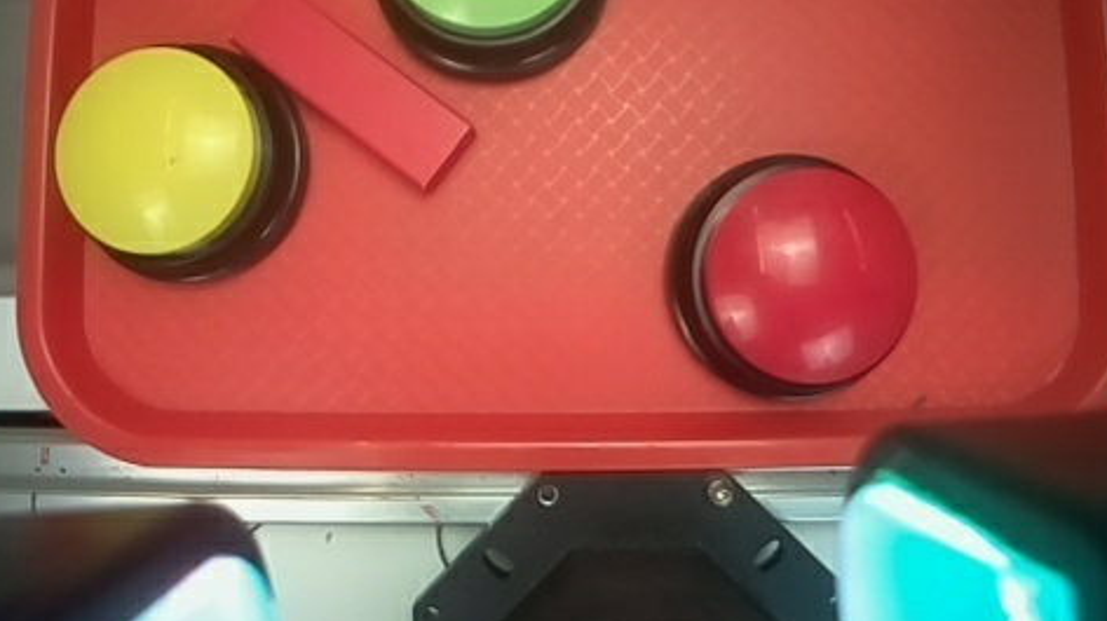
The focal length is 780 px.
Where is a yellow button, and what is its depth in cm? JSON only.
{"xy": [155, 141], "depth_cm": 24.9}
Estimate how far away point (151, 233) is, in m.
0.249
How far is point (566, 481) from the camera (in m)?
0.268
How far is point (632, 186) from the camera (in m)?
0.286
